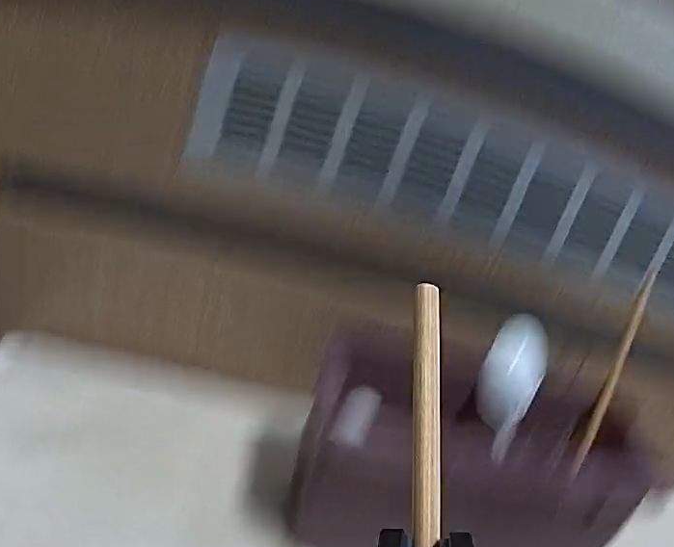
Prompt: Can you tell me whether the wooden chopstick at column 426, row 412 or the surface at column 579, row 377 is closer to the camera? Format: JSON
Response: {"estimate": "wooden chopstick at column 426, row 412"}

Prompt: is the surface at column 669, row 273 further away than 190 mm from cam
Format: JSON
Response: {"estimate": true}

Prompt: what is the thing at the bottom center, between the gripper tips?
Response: It's a light wooden stick, like a chopstick.

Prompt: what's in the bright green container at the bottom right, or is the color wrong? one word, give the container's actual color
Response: Purple

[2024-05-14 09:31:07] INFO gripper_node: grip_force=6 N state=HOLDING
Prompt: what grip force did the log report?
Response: 6 N

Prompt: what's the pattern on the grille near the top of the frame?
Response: It has evenly spaced light bars with dark slatted gaps between them.

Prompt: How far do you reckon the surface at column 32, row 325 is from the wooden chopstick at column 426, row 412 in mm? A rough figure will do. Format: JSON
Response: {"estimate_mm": 386}

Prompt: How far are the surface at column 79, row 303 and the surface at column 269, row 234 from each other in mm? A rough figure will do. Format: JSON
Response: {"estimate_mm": 151}

